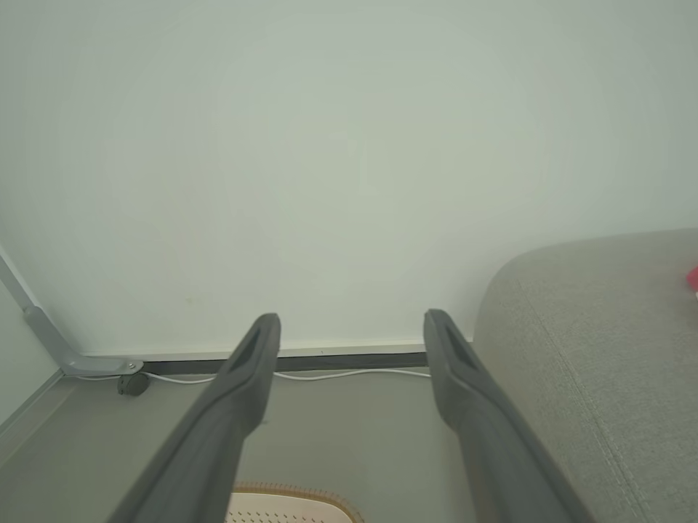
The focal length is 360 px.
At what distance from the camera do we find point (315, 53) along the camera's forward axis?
53.2 centimetres

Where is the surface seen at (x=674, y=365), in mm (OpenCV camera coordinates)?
(236, 75, 250)

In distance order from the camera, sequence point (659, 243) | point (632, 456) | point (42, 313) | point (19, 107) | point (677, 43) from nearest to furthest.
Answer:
point (632, 456) < point (659, 243) < point (677, 43) < point (19, 107) < point (42, 313)

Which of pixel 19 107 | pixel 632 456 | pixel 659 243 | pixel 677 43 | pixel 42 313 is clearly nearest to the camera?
pixel 632 456

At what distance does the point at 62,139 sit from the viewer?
0.631 m

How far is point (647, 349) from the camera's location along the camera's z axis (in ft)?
0.893

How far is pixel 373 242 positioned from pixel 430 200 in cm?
12.3

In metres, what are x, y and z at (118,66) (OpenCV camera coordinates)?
(-0.358, -0.302, 0.567)

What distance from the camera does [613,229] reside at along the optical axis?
60.0 centimetres

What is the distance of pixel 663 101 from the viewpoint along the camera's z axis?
507 mm

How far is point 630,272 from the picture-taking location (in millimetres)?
361

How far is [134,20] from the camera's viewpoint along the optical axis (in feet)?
1.756

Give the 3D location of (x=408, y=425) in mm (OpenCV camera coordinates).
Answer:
(111, 307, 651)

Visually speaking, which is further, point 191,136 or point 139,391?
point 139,391

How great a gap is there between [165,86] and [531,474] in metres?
0.680

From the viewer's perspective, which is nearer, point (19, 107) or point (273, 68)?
point (273, 68)

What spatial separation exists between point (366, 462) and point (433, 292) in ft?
1.092

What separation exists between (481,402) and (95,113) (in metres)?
0.748

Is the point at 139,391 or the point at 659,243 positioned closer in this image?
the point at 659,243

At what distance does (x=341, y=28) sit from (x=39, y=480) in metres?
0.970

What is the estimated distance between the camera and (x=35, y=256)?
2.479 ft

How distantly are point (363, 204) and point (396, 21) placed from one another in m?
0.260

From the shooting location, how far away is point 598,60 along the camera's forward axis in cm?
49.6
